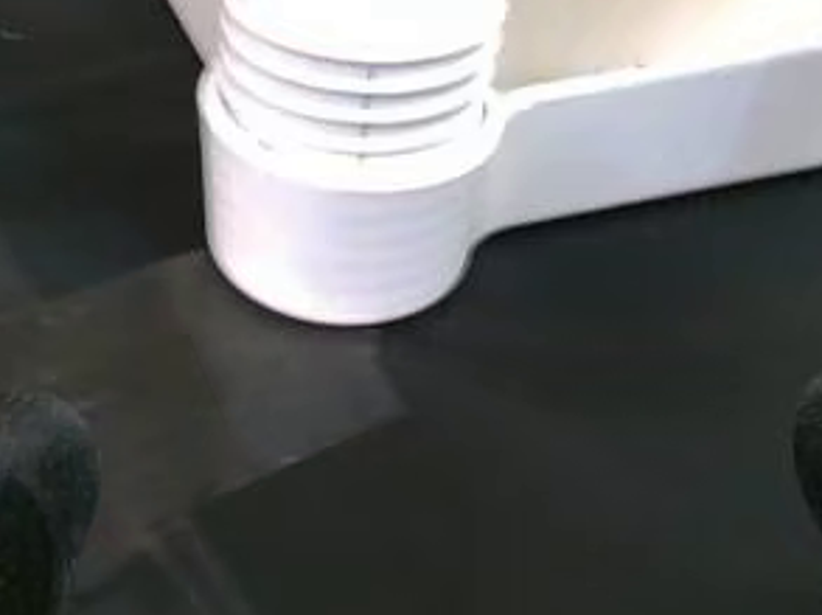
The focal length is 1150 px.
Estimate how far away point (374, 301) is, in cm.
22.7
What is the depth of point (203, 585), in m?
0.19
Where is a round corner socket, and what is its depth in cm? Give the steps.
Location: (329, 240)
Endpoints: (206, 188), (483, 232)
Size in the image = sqrt((483 - 206)^2 + (232 - 188)^2) = 280 px
Physical size ≈ 5.7 cm
Depth = focal length * physical size / size in the image = 1150 * 5.7 / 280 = 23.4 cm
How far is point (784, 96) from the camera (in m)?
0.25
